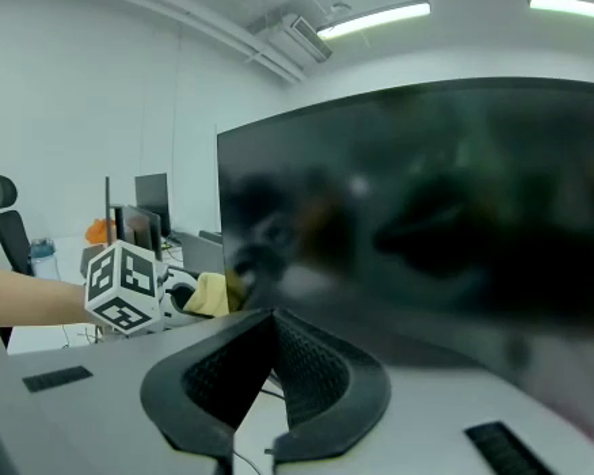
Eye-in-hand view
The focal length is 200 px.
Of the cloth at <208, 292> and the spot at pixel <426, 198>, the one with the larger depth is the cloth at <208, 292>.
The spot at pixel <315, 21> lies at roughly 75 in from the camera.
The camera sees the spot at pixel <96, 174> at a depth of 46 in.
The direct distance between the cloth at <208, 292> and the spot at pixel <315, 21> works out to 137 in.
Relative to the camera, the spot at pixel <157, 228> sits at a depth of 33 in.
